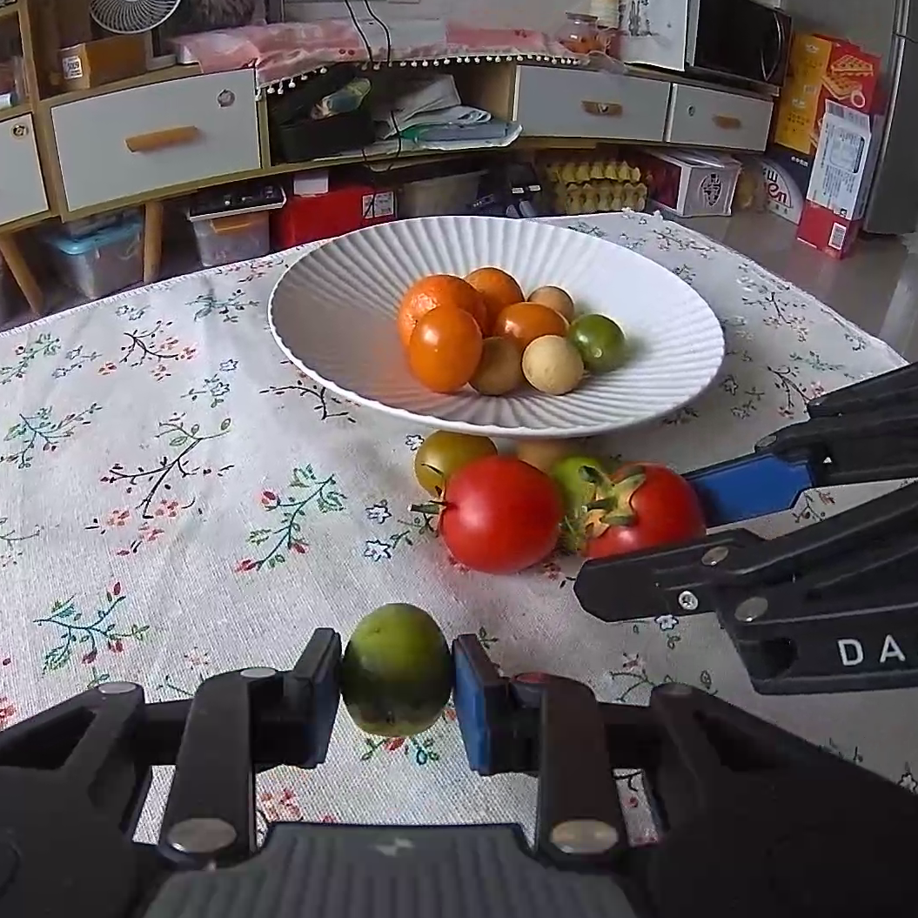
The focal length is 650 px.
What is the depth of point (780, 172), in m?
1.564
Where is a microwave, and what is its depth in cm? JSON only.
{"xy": [692, 26], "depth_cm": 114.4}
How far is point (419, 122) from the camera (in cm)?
114.2
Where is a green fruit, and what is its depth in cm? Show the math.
Position in the image: (397, 662)
Edges: (375, 610), (416, 733)
Size in the image = √((416 − 375)² + (733 − 610)²) = 130 px
True size ≈ 3.0 cm
Distance from the camera = focal length × true size ÷ size in the image = 650 × 3.0 ÷ 130 = 15.0 cm
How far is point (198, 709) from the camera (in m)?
0.090
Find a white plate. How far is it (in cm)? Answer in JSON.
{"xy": [334, 304], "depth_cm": 30.7}
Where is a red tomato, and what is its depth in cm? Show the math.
Position in the image: (499, 525)
Edges: (493, 573), (509, 456)
Size in the image = √((509 − 493)² + (573 − 456)²) = 118 px
True size ≈ 3.9 cm
Distance from the camera = focal length × true size ÷ size in the image = 650 × 3.9 ÷ 118 = 21.5 cm
